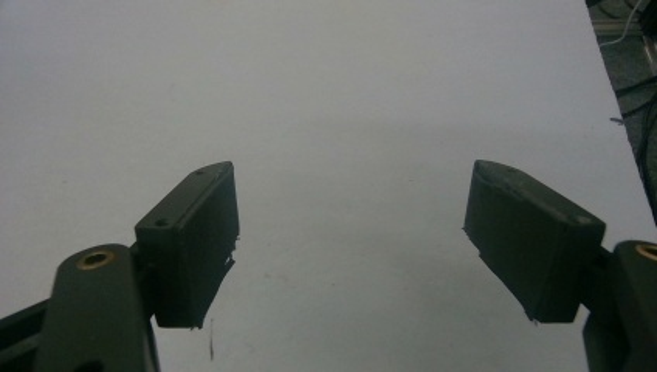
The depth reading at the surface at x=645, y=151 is 53.4 cm.
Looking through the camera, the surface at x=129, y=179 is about 18.4 cm away.
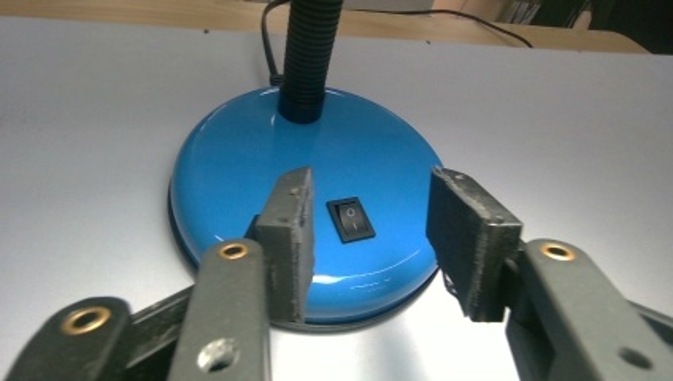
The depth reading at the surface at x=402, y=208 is 15.8 cm.
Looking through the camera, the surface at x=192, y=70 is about 23.2 cm away.
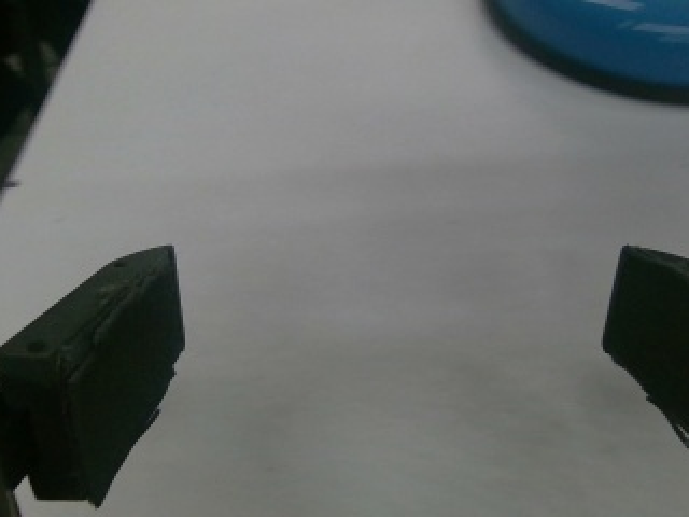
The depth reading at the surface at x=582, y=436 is 10.3 cm.
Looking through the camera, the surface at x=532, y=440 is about 10.3 cm away.
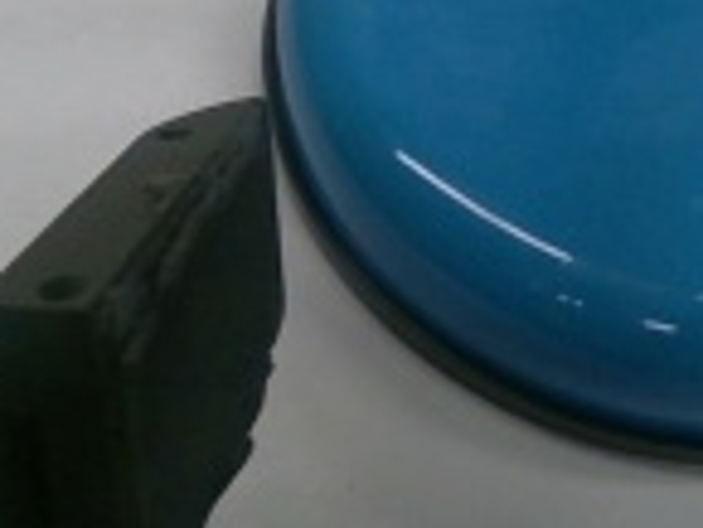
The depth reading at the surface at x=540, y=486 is 14.3 cm.
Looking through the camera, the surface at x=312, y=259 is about 15.9 cm away.
